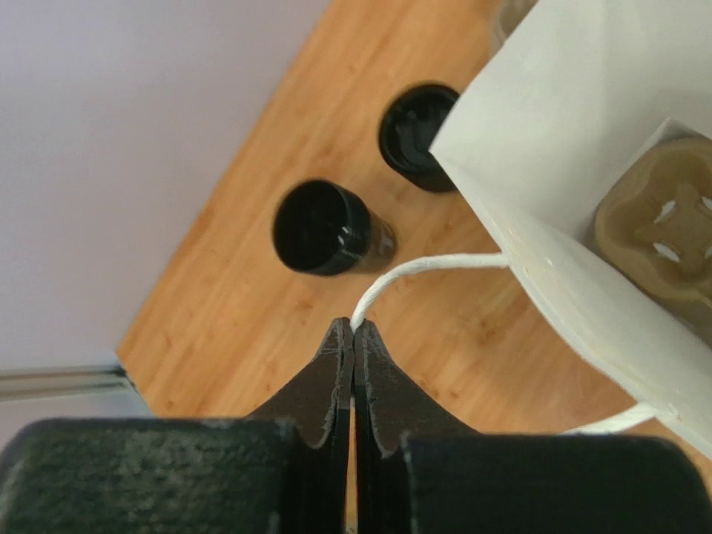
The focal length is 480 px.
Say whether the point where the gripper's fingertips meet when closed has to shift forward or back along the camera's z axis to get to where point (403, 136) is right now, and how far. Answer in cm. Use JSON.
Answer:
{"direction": "forward", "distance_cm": 32.4}

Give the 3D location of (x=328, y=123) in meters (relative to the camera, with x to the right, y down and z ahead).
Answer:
(-0.035, -0.182, 0.614)

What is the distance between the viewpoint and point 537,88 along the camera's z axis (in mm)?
243

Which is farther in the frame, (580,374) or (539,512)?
(580,374)

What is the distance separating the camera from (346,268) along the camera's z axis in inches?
18.27

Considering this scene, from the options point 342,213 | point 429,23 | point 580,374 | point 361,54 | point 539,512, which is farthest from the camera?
point 361,54

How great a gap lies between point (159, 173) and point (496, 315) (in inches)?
17.92

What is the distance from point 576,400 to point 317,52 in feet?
1.70

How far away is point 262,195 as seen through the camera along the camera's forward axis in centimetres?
65.4

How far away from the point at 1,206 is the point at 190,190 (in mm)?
224

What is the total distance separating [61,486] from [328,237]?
1.527ft

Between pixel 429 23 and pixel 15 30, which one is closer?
pixel 15 30

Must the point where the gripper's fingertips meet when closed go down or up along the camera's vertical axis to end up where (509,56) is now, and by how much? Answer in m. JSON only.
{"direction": "up", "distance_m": 0.119}

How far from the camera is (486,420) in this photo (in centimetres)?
47.1

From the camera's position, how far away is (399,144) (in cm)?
47.4

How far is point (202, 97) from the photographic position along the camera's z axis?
60.1cm

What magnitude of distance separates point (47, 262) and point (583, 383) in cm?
62.2

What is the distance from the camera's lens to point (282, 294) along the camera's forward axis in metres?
0.61

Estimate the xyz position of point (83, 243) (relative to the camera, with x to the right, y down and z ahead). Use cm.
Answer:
(-34.9, -3.0, 61.4)

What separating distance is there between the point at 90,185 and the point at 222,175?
0.18 m

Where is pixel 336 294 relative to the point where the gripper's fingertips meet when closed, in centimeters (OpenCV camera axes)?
(-2.3, 1.3, 42.6)

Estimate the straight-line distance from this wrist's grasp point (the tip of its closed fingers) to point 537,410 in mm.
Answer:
364

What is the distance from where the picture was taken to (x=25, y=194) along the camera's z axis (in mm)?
530

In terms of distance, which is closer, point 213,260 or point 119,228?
point 119,228

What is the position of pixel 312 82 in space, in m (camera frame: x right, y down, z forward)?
(-0.057, -0.242, 0.635)

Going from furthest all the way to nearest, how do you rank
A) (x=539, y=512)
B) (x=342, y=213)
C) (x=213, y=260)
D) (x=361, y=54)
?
(x=213, y=260) → (x=361, y=54) → (x=342, y=213) → (x=539, y=512)

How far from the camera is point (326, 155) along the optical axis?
0.61 meters
